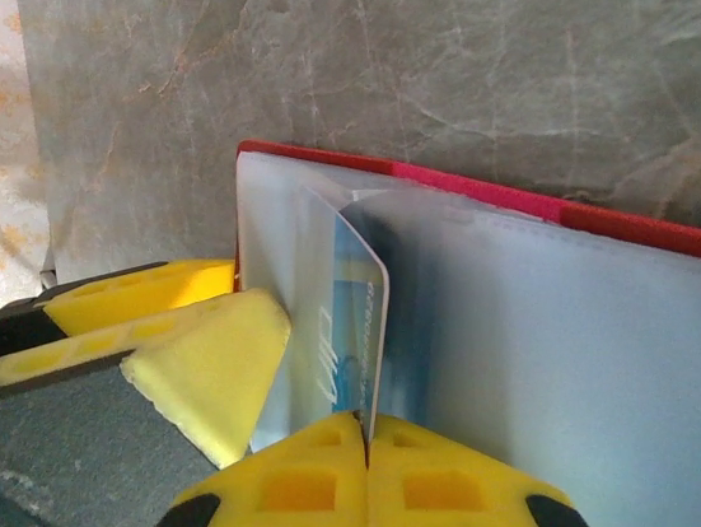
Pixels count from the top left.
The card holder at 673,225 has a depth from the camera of 0.064 m.
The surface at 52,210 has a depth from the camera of 0.435 m.
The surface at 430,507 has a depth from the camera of 0.073 m.
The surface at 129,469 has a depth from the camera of 0.104 m.
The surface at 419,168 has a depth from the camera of 0.099 m.
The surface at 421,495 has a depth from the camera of 0.073 m.
